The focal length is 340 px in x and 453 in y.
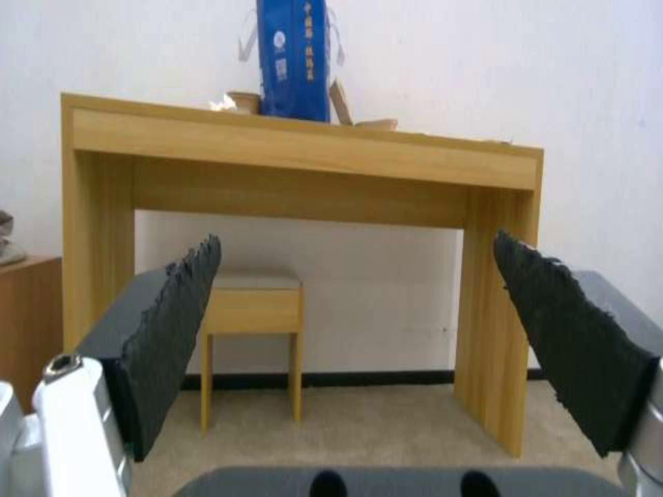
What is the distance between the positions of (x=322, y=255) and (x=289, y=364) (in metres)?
0.37

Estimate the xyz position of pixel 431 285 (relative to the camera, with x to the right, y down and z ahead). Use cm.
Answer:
(43.7, 11.6, 150.1)

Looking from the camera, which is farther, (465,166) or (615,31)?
(615,31)

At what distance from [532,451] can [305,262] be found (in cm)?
96.2

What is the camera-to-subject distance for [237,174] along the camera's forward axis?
1229 mm

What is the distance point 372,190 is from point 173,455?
37.94 inches

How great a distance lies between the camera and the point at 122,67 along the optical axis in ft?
4.05

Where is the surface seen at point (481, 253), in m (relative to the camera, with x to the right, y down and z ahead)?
(0.569, 0.008, 1.292)

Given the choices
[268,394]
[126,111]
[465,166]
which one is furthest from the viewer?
[268,394]

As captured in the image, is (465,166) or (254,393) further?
(254,393)

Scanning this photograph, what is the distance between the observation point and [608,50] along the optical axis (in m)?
1.55

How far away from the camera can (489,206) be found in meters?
1.25

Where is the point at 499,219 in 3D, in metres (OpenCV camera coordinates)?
(0.589, -0.084, 1.191)

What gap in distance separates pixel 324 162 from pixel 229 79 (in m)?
0.59

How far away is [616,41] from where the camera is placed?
1.55 meters

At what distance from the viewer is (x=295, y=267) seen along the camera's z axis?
4.580 feet

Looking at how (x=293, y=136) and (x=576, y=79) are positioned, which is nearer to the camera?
(x=293, y=136)

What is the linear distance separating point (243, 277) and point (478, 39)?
1.24m

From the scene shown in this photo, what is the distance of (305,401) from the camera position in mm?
1321

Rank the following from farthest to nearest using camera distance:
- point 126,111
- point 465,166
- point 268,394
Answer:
point 268,394 → point 465,166 → point 126,111

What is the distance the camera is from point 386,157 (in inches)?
39.44

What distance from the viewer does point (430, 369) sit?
4.990 feet

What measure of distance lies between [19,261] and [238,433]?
2.440 ft
